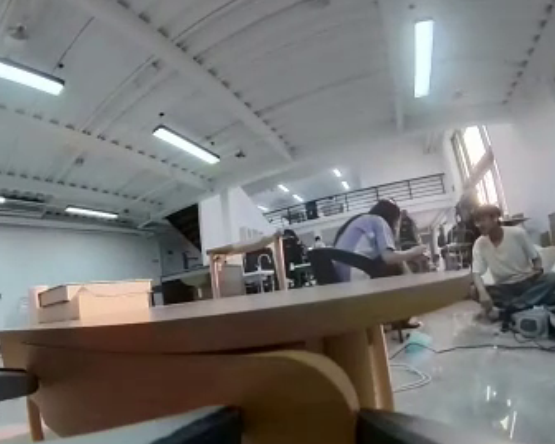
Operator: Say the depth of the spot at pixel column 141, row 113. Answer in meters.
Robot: 3.16 meters
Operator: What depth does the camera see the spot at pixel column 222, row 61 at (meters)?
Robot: 2.67 meters
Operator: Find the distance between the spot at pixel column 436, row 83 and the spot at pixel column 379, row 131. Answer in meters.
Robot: 1.21 meters
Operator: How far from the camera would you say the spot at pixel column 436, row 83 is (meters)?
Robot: 3.08 meters
